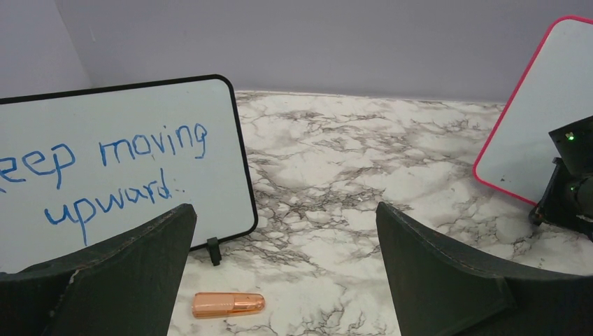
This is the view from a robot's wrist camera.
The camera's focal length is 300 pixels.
Going 100mm along the direction the fingers point: short of the board at column 118, row 152 still? (yes/no) Answer: Yes
Estimate the left/right move needed to align the gripper with the board at column 118, row 152. In millimeters, please. Answer: 196 left
